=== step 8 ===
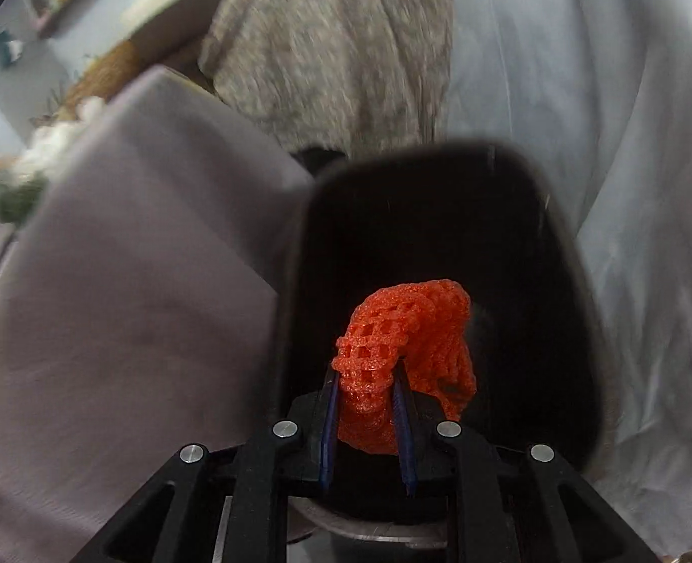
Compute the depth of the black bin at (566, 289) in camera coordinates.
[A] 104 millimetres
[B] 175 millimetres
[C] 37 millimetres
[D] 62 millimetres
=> B
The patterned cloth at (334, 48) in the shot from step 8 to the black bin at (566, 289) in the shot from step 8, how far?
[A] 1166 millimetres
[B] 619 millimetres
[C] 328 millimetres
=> B
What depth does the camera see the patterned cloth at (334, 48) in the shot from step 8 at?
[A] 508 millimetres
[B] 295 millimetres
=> A
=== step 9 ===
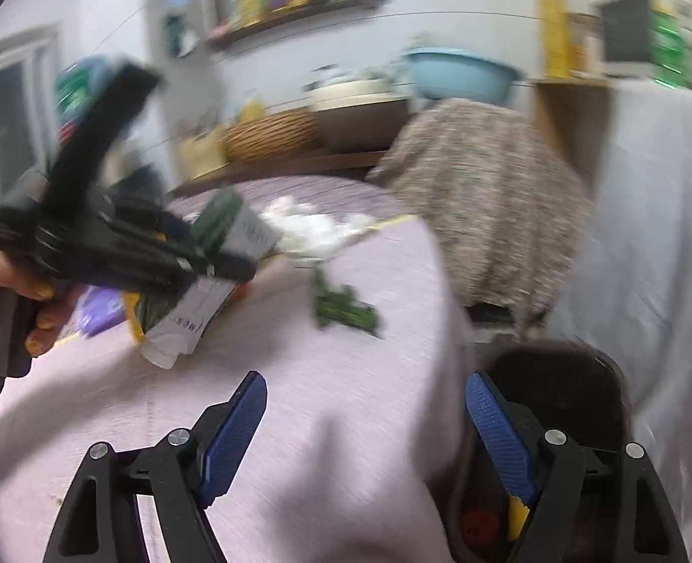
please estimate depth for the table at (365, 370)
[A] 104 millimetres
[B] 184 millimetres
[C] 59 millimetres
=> B
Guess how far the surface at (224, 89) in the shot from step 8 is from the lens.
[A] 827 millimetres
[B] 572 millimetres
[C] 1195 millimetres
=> B
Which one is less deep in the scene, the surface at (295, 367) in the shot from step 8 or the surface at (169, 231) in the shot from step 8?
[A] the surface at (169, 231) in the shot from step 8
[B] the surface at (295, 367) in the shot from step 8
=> A
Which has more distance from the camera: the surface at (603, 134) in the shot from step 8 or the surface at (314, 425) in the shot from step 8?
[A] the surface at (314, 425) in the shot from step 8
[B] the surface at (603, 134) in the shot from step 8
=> B
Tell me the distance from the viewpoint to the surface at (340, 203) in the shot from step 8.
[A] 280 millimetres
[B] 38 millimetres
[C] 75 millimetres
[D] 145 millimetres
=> A
